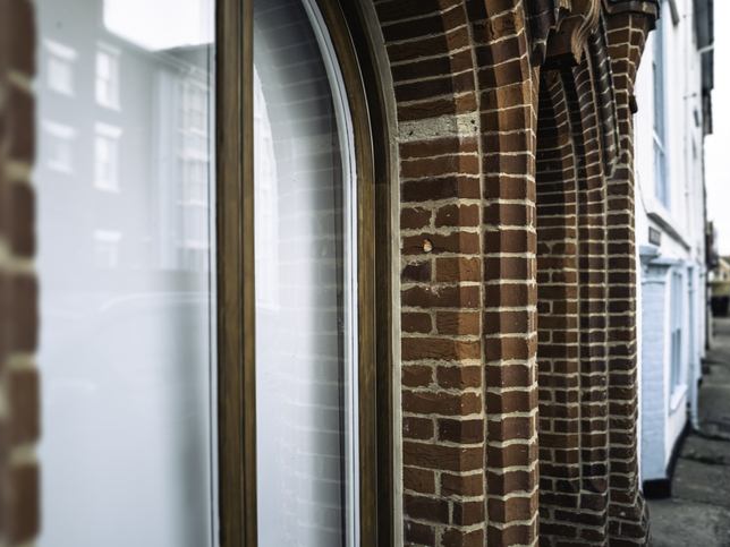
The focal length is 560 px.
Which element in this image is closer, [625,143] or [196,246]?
[196,246]

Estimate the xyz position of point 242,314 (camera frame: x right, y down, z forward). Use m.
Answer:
(-0.33, 0.11, 1.50)

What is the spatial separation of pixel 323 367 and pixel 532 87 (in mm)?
1433

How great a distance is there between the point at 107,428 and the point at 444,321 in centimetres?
136

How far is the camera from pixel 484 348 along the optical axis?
7.39 ft

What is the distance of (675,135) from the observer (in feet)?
26.8

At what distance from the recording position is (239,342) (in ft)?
4.90

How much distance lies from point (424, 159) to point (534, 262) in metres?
0.65

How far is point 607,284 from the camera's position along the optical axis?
14.0 ft

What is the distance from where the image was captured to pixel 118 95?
1.20 meters

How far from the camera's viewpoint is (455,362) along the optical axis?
2.20m

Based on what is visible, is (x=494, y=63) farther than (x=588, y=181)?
No

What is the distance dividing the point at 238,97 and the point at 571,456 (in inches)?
134

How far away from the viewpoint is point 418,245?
226cm

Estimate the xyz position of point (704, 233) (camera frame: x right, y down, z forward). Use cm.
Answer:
(1130, -132, 1877)

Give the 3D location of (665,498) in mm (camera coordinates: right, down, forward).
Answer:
(3099, 2324, 5798)

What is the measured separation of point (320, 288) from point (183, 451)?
84 cm

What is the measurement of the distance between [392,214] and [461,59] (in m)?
0.66

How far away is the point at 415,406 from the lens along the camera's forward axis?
7.43 ft

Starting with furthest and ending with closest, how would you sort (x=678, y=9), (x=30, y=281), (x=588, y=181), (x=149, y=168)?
1. (x=678, y=9)
2. (x=588, y=181)
3. (x=149, y=168)
4. (x=30, y=281)

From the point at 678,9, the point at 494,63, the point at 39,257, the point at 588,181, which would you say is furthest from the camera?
the point at 678,9

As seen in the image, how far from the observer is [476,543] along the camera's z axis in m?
2.20

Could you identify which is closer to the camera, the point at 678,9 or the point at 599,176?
the point at 599,176
